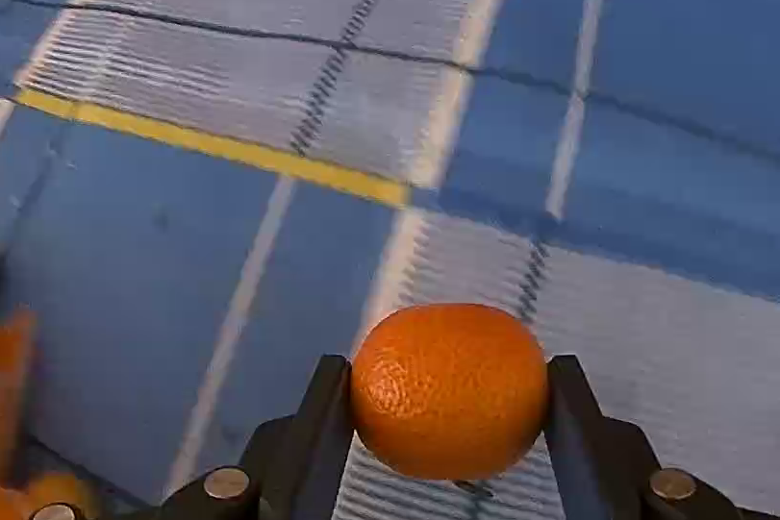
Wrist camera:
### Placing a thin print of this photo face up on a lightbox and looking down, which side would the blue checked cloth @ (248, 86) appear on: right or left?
left

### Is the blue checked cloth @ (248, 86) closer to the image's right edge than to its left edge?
no

